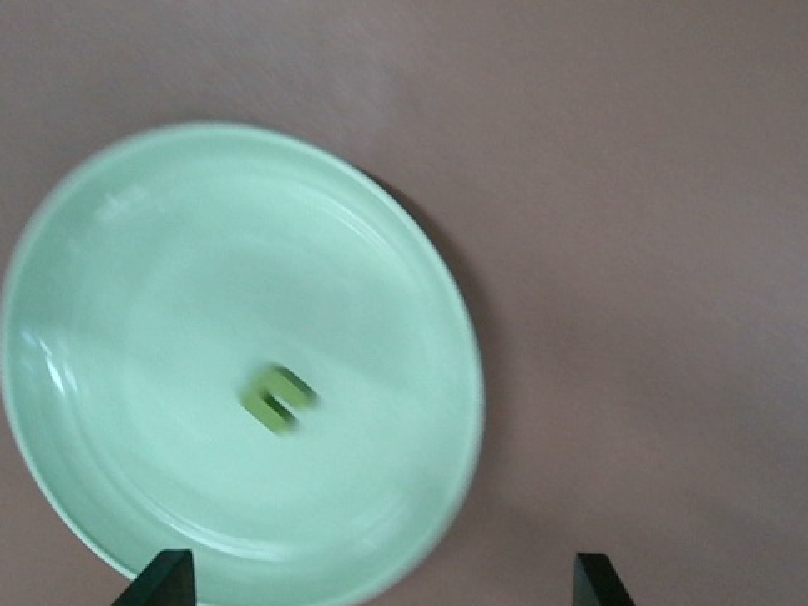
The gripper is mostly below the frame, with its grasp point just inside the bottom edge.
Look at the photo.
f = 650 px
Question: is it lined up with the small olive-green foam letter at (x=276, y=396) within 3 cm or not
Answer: No

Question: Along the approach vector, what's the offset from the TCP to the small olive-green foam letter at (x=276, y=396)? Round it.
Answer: 11 cm

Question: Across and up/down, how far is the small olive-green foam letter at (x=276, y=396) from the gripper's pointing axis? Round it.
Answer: 5 cm left, 3 cm up

